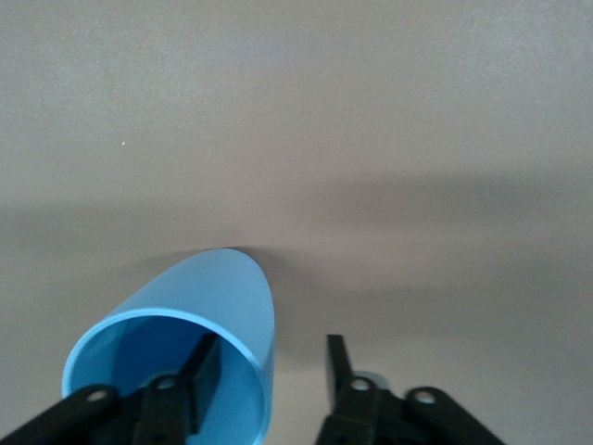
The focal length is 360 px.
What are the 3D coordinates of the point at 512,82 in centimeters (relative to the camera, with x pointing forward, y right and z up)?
(19.8, 11.9, 7.9)

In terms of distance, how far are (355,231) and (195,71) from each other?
131 millimetres

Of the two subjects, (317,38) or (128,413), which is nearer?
(128,413)

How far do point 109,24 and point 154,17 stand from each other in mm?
25

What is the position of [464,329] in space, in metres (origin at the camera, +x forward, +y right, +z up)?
(0.237, 0.110, -0.070)

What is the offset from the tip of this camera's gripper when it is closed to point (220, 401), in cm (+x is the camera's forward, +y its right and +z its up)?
(1.0, -2.8, -2.7)

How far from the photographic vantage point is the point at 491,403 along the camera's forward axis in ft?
0.83

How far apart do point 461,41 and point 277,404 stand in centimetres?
25.9

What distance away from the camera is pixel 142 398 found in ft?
0.37

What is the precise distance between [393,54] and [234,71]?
0.289 ft

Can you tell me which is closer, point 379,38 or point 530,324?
point 379,38

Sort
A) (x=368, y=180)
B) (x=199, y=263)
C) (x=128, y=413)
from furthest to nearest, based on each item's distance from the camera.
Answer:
(x=368, y=180)
(x=199, y=263)
(x=128, y=413)

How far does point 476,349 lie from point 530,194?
10.9 centimetres

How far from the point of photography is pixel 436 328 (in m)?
0.24

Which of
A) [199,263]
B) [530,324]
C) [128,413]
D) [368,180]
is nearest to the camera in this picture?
[128,413]

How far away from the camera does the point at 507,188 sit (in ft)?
0.70

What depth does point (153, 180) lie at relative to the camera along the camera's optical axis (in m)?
0.22

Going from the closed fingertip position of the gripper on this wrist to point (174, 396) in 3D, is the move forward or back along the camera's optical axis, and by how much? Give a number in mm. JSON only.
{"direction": "back", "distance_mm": 55}

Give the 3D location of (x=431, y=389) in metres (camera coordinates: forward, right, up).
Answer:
(0.108, 0.040, -0.050)

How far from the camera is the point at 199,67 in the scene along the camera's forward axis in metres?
0.20

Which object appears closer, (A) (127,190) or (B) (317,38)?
(B) (317,38)

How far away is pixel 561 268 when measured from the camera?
22.5 cm

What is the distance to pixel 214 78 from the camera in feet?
0.66

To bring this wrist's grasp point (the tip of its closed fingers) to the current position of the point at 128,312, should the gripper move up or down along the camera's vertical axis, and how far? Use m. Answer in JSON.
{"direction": "up", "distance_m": 0.029}

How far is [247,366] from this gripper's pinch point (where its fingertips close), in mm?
33

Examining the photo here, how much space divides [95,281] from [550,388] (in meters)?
0.32

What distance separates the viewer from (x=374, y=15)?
0.19 m
